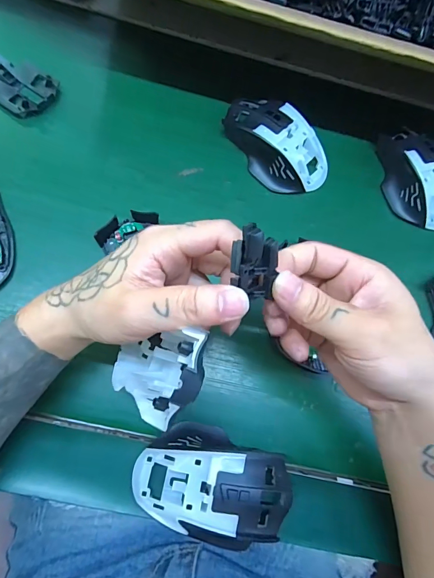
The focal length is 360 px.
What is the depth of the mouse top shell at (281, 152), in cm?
34.1
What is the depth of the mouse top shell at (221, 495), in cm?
26.2
